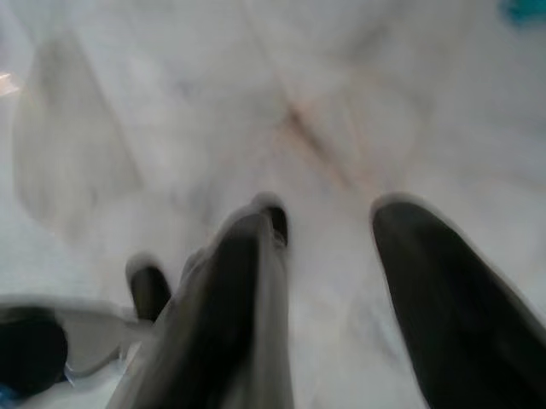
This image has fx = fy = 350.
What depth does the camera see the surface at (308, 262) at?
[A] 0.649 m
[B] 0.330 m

A

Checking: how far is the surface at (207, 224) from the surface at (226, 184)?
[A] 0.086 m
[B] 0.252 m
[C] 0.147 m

A

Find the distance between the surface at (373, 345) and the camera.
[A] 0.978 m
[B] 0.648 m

B

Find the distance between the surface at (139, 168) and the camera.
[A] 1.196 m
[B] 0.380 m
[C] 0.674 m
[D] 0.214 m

C

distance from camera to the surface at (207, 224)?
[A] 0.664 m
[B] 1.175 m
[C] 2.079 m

A

